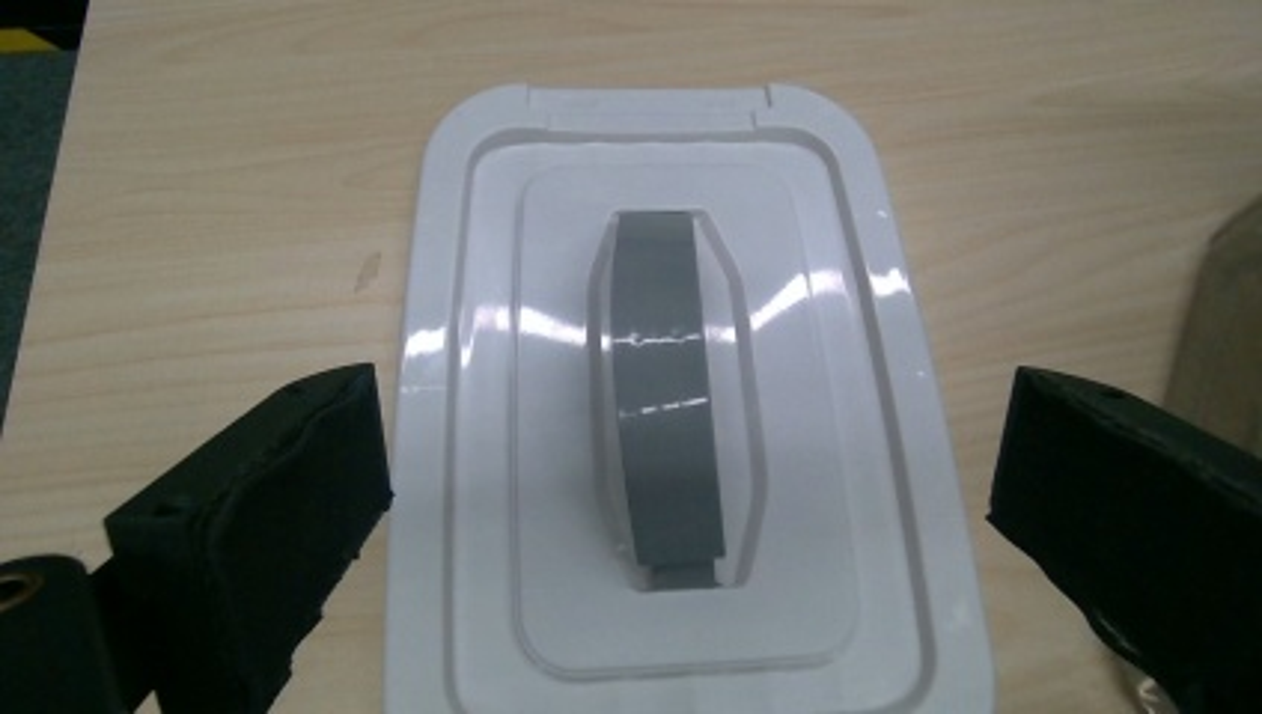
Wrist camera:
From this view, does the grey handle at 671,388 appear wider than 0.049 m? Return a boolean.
false
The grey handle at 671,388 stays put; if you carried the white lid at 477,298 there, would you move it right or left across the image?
right
